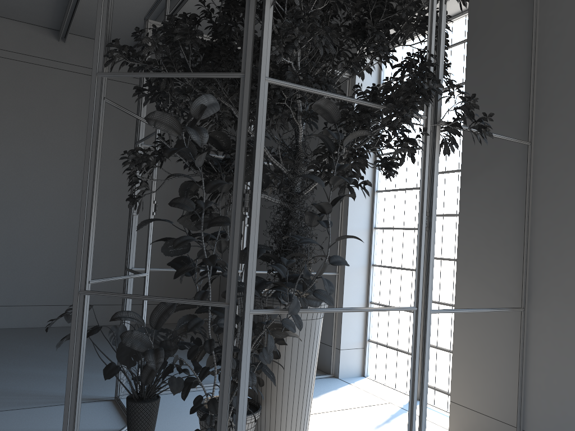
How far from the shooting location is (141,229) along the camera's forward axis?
7.88 m

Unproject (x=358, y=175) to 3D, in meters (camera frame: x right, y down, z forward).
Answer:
(0.45, -0.25, 3.14)

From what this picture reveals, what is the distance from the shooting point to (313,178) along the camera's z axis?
2433 mm

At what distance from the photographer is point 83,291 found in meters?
2.46

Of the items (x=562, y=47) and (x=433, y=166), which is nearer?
(x=433, y=166)

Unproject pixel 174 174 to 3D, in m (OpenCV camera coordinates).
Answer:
(-0.54, -0.20, 2.37)

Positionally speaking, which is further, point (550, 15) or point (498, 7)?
point (498, 7)

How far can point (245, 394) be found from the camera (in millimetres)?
2332

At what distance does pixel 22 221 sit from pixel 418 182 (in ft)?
17.9

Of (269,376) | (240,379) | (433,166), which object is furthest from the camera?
(269,376)

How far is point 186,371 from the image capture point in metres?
3.39

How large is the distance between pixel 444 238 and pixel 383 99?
175 centimetres

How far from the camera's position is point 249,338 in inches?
92.3

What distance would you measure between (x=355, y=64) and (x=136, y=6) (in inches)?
164

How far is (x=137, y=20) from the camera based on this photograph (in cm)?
677

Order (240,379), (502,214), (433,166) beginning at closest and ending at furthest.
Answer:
(240,379) → (433,166) → (502,214)

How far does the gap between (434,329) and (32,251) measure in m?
5.58

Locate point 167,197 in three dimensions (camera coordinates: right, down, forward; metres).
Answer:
(-1.95, -0.29, 8.08)

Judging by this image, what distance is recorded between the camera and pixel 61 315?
10.4ft

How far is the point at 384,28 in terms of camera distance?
3.35m

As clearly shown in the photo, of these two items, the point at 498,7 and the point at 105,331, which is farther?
the point at 105,331

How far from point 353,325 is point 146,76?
3.91 meters

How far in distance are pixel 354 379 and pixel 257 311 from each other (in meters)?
3.50
